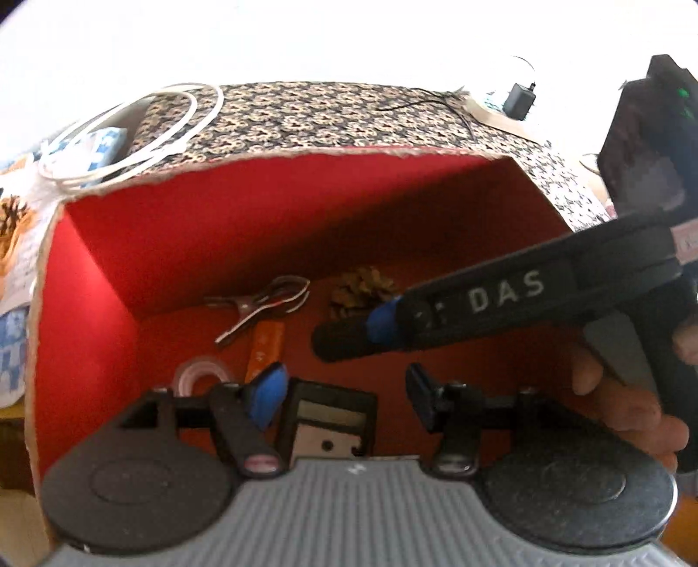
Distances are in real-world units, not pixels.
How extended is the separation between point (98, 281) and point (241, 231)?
0.309ft

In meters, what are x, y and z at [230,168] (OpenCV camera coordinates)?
(-0.061, -0.058, 0.138)

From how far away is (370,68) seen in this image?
1.552 feet

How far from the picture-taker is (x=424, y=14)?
0.392m

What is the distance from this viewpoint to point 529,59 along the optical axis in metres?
0.486

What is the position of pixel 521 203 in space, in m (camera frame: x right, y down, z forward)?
(0.114, -0.060, 0.201)

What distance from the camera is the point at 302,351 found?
220 mm

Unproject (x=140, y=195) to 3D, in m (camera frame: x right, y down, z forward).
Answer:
(-0.104, -0.045, 0.125)

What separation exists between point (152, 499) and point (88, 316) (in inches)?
5.23

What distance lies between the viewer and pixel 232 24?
0.333 metres

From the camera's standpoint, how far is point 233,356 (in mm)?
205

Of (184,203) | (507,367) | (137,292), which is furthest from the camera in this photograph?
(507,367)

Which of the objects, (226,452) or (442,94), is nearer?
(226,452)

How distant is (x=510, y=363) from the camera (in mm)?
240

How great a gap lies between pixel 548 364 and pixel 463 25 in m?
0.574

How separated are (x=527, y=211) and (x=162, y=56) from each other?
532 millimetres

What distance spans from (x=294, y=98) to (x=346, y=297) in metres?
0.363

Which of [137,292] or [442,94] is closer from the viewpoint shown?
[137,292]

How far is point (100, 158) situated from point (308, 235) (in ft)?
1.154

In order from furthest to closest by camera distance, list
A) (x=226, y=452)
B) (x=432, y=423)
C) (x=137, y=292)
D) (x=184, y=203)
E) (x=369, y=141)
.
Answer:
(x=369, y=141), (x=137, y=292), (x=184, y=203), (x=432, y=423), (x=226, y=452)

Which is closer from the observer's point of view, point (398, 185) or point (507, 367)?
point (398, 185)

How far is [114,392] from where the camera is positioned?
0.136m

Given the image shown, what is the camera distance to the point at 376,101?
0.458 m
